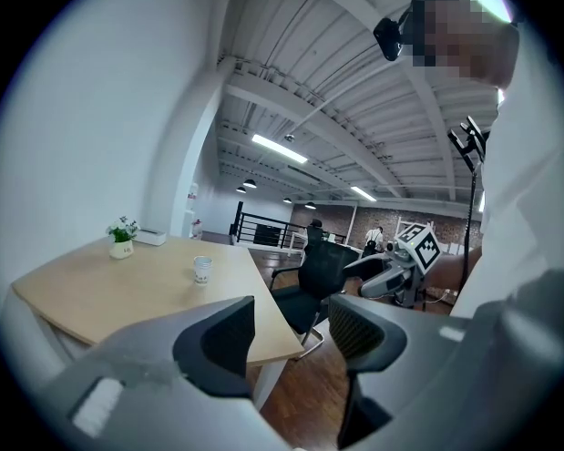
Is the separation between the point at x=264, y=288 and the camera under 0.8 meters?
Answer: Yes.
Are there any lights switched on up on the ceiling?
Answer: Yes, bright lights are glowing on the ceiling.
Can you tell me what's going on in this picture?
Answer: A gripper's dark jaws frame a wide-angle view of an open office or workshop space, with a light wooden table, a black chair and some robotic-looking equipment under a white beamed ceiling.
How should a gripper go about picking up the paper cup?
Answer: Grip it gently around the sides and keep it upright, so it doesn't get crushed or spill anything inside.
Looking at this photo, what's the depth of the point at x=238, y=192?
Answer: 4.92 meters, roughly.
closer one? the cup at x=202, y=270 / the point at x=302, y=223
Answer: The cup at x=202, y=270, by the look of it.
